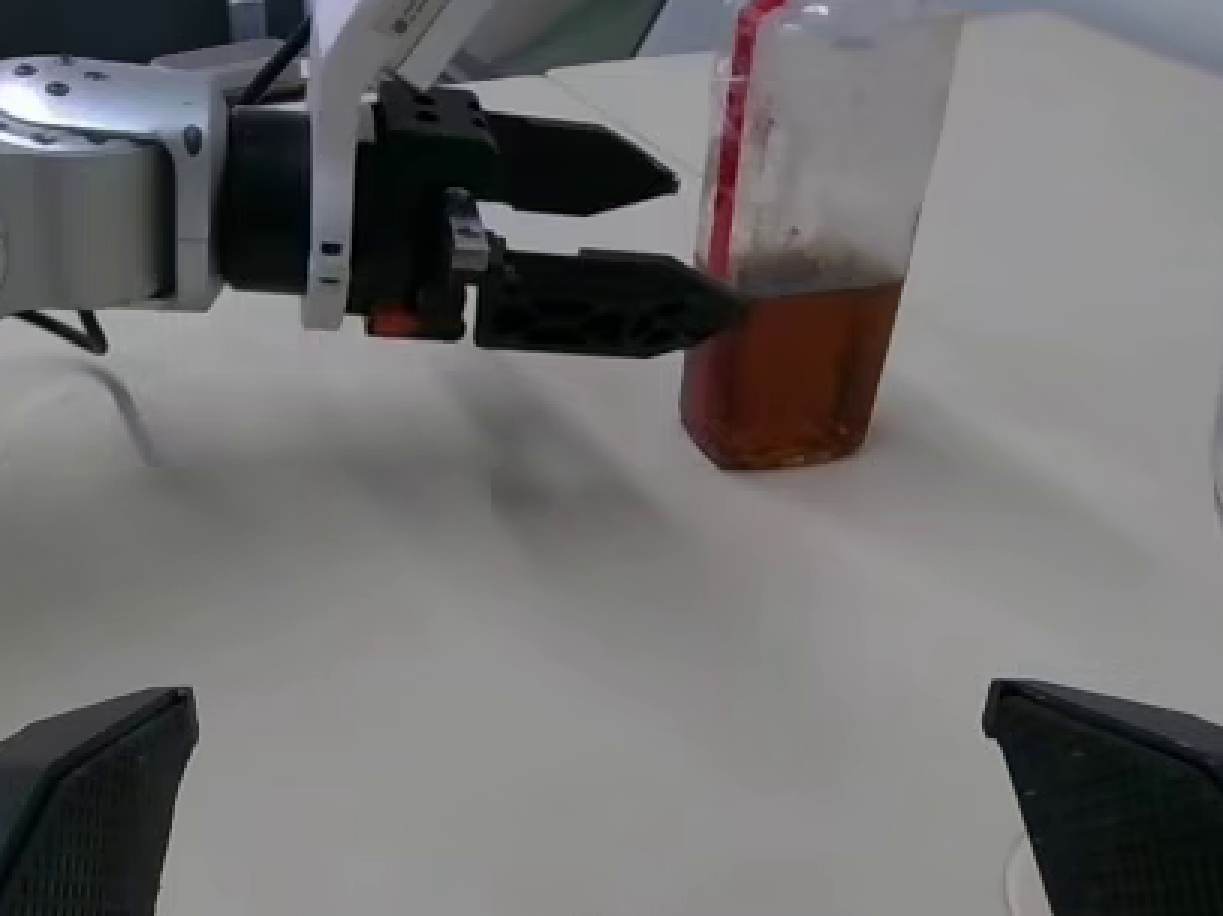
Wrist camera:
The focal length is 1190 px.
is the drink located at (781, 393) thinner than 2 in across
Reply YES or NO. NO
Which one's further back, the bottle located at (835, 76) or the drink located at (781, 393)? the drink
